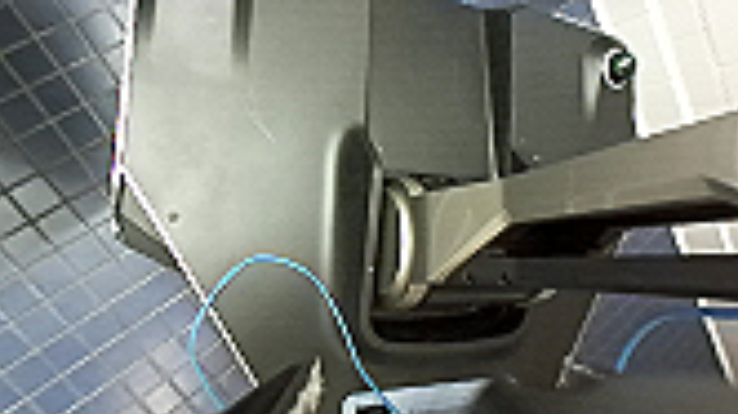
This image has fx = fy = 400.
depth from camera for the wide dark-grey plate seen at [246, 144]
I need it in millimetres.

377 millimeters

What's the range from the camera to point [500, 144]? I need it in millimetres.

504 millimeters

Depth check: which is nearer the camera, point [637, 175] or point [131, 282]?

point [637, 175]

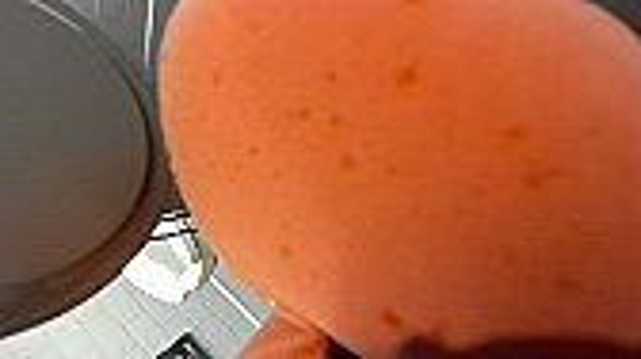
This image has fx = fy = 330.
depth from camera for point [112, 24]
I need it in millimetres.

787 millimeters

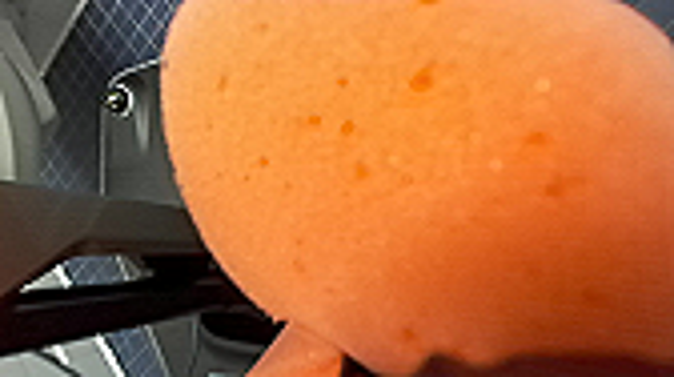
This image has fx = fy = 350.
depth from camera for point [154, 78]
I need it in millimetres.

537 millimeters

